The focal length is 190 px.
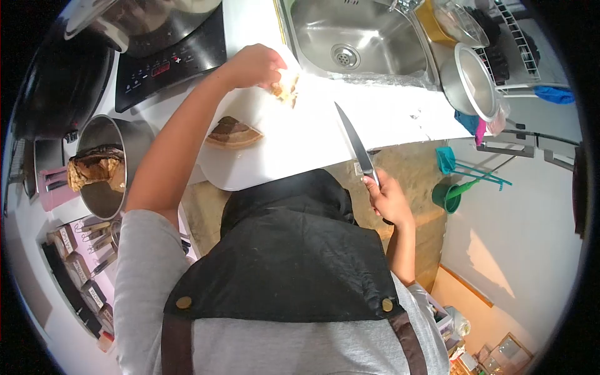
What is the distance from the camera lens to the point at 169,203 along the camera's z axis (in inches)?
8.29

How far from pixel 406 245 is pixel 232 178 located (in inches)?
14.12

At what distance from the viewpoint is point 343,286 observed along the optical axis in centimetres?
17.6

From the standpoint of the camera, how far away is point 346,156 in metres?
0.383

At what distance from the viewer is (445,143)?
125.9 centimetres

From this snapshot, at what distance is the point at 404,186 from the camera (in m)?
1.467

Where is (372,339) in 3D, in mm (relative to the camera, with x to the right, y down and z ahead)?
(75, 143, 130)

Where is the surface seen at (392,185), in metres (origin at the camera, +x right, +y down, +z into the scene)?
(0.177, -0.007, 0.315)

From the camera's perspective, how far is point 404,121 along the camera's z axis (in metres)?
0.392

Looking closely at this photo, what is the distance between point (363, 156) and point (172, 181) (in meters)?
0.313

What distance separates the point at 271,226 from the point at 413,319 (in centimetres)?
21.3

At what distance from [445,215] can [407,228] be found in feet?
5.726

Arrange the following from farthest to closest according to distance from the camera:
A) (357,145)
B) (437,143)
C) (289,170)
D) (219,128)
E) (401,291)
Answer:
(437,143) > (289,170) > (357,145) > (219,128) > (401,291)

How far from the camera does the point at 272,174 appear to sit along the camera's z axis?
37.8 centimetres

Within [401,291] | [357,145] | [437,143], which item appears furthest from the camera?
[437,143]

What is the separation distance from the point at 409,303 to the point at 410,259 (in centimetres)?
15.3

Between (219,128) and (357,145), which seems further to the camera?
(357,145)

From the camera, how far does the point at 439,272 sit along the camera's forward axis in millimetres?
1572

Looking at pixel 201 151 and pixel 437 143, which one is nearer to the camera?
pixel 201 151

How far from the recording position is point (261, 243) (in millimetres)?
210

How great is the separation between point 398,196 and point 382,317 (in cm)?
22.0

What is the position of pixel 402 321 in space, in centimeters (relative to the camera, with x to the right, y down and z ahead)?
(11.4, 14.0, 14.2)
